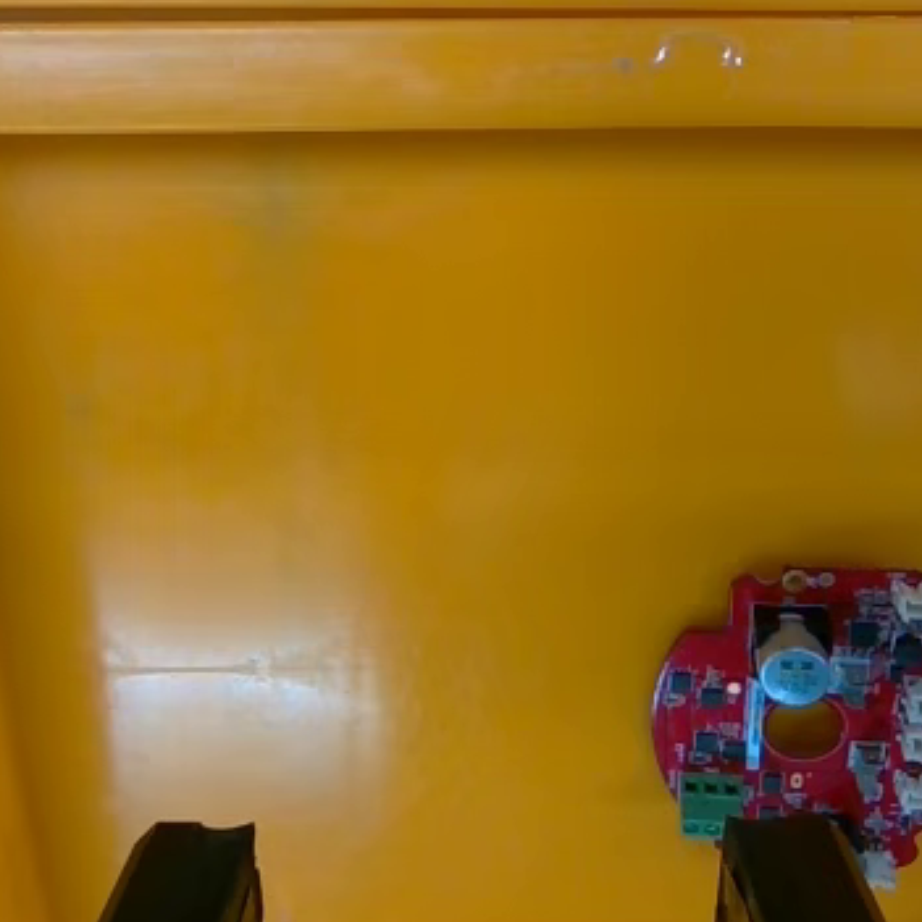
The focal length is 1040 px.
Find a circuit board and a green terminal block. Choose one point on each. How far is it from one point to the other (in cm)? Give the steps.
Circuit board: pixel (876, 705), depth: about 24.3 cm
Green terminal block: pixel (705, 805), depth: about 25.7 cm
Offset in the image plane: about 4.8 cm
Depth offset = 25.7 - 24.3 = 1.4 cm
Straight-line distance = sqrt(offset in the image plane^2 + depth offset^2) = sqrt(4.8^2 + 1.4^2) = 5.0 cm
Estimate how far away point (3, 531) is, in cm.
23.6
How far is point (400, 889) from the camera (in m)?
0.276
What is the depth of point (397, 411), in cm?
22.7
